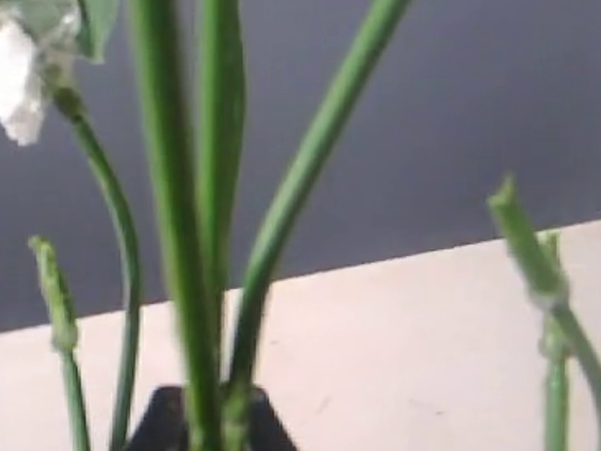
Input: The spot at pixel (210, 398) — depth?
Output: 106 mm.
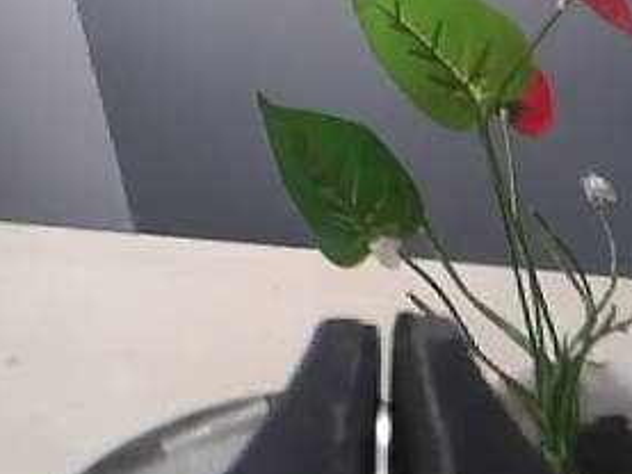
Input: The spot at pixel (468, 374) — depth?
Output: 103 mm.
